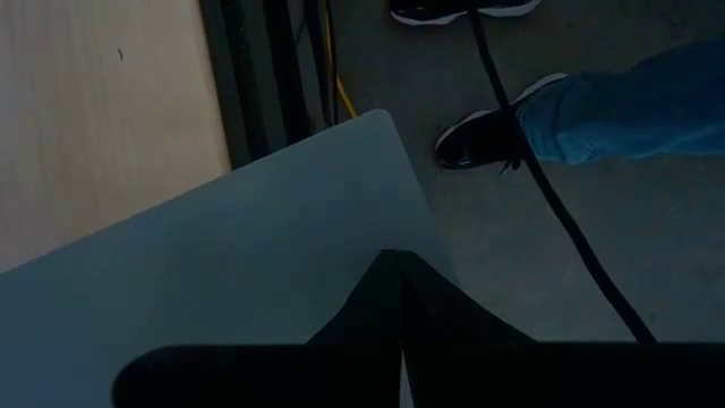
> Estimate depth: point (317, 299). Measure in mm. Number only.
109
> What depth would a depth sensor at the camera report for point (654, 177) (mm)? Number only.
618
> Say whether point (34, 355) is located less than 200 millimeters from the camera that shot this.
Yes.
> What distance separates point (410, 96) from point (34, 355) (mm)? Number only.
616
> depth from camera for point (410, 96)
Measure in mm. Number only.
651
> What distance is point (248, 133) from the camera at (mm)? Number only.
107
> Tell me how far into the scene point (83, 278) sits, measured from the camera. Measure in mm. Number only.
114
